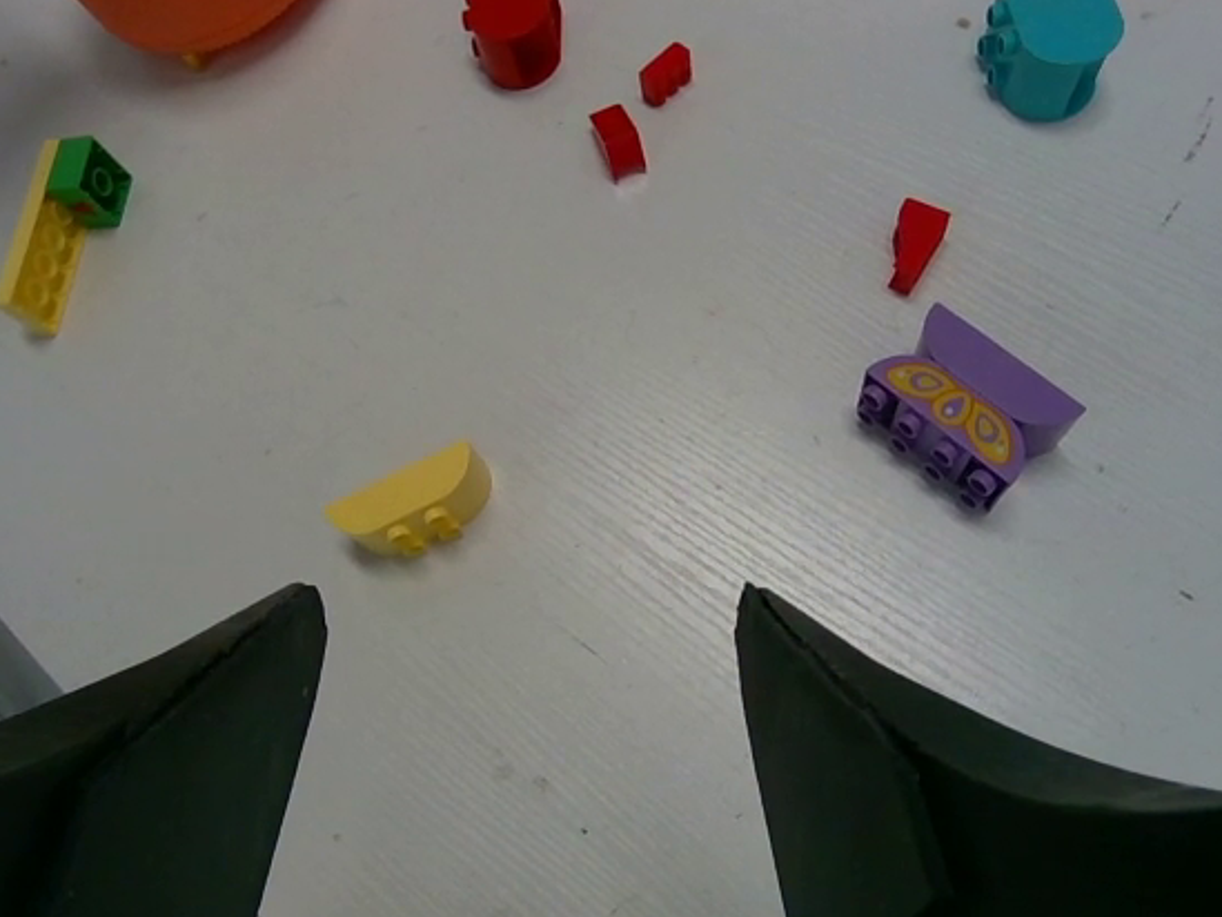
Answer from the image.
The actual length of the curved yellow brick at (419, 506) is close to 5.7 centimetres.
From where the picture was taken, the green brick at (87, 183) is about 43.5 centimetres away.
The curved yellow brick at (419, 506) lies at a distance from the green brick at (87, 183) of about 26.7 centimetres.
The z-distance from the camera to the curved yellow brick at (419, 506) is 33.3 centimetres.
